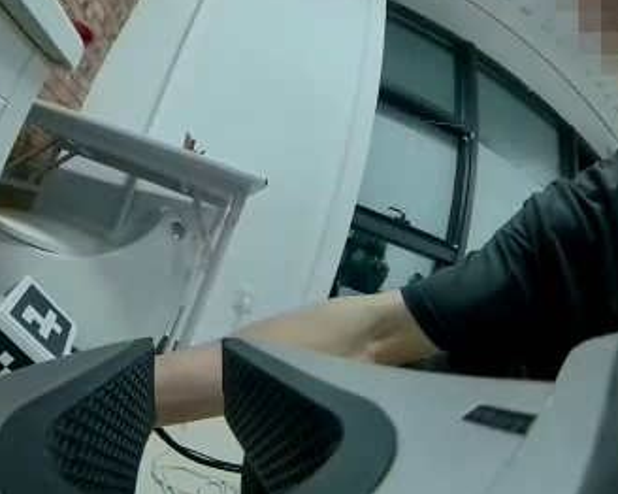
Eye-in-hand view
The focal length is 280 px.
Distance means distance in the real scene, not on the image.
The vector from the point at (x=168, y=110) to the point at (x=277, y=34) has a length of 65.8 cm.
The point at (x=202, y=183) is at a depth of 66.2 cm.
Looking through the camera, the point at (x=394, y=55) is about 171.1 cm away.
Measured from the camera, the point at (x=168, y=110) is 101.1 cm away.
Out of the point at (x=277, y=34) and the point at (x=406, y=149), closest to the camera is the point at (x=277, y=34).
